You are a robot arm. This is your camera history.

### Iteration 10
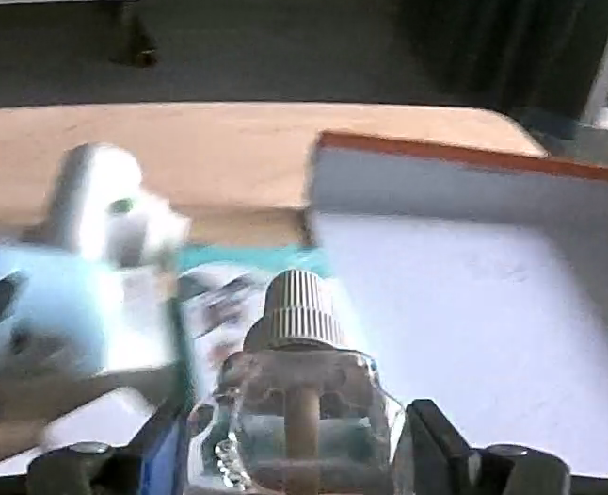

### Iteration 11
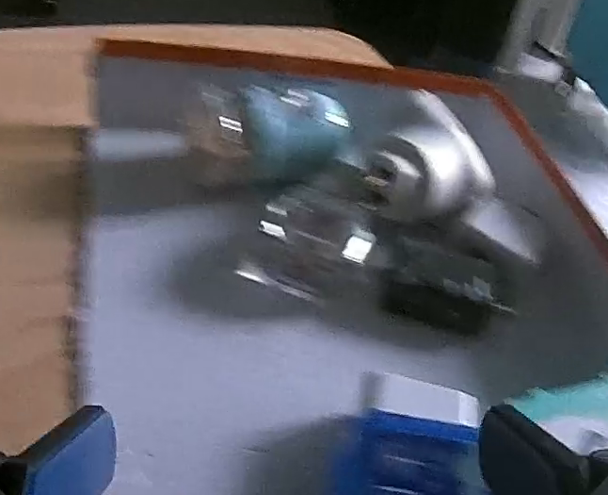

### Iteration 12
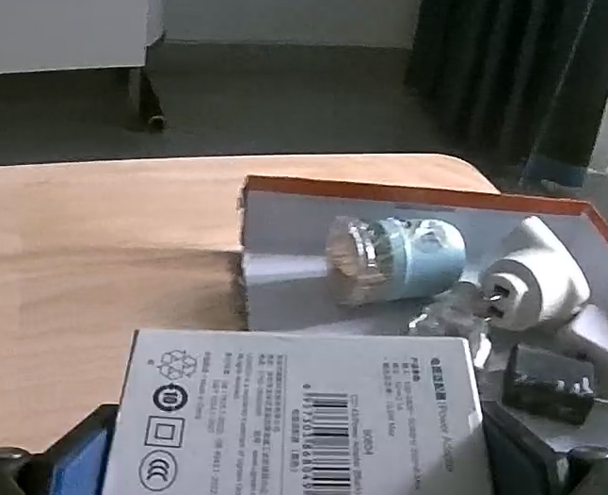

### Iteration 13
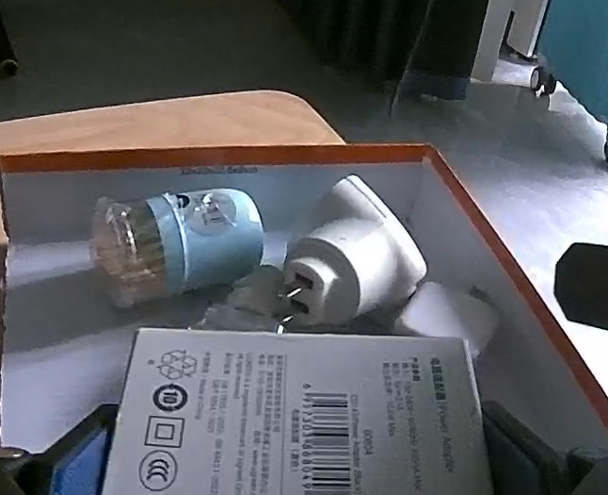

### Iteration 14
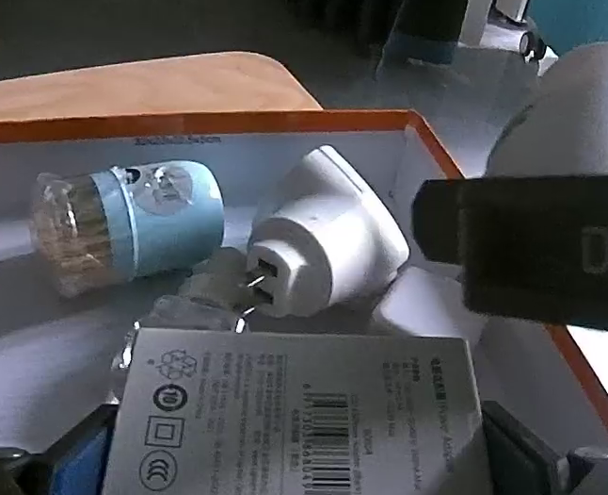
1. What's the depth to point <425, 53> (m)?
about 1.270 m
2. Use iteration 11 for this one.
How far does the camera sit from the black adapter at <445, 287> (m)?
about 0.280 m
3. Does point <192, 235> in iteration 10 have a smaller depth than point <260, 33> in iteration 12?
yes
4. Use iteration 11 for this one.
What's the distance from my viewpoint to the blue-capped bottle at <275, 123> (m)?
about 0.304 m
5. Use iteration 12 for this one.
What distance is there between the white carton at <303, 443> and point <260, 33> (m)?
about 1.601 m
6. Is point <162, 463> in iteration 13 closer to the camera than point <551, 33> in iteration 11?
yes
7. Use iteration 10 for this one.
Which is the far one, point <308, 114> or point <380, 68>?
point <380, 68>
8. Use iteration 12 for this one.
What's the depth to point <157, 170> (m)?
about 0.462 m
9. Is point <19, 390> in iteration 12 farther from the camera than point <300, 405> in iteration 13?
yes
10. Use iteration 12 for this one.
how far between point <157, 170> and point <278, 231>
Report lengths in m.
about 0.114 m
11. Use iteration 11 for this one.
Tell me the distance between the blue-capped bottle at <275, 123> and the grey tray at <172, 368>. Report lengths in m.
about 0.121 m
